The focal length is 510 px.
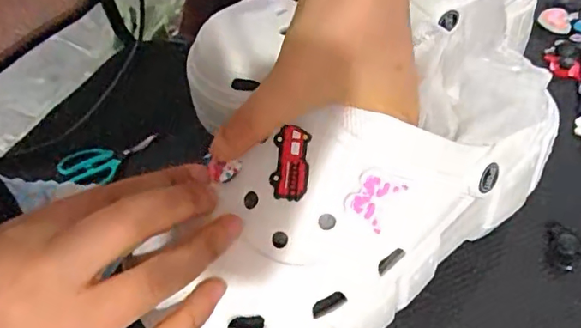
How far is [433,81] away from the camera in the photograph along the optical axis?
255 mm

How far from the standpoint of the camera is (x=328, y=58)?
0.21 meters

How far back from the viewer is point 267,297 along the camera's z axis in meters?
0.22

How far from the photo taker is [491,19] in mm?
243

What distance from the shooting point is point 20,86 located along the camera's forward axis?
1568mm

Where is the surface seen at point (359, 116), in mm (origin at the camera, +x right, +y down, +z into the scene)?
(30, -21, 221)

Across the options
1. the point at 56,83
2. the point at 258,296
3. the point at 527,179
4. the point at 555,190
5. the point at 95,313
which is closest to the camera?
the point at 95,313

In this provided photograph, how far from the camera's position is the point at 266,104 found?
0.22 metres

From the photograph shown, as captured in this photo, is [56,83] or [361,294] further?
[56,83]

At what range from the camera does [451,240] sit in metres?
0.26

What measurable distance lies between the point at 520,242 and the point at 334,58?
0.18 m

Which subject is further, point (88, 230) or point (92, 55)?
point (92, 55)

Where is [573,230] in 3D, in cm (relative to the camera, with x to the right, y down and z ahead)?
(17.3, 4.1, 31.0)

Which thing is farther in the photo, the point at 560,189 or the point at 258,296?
the point at 560,189

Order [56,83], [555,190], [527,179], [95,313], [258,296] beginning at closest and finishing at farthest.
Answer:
[95,313], [258,296], [527,179], [555,190], [56,83]

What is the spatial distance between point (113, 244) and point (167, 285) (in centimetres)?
2.6

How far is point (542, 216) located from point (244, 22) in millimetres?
223

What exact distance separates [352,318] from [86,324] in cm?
11.4

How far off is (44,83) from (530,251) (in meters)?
1.60

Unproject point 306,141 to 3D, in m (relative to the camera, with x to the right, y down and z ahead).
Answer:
(0.007, -0.010, 0.233)

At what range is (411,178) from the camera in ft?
0.74

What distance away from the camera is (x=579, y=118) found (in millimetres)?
369

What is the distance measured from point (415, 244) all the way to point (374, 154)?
1.94 inches
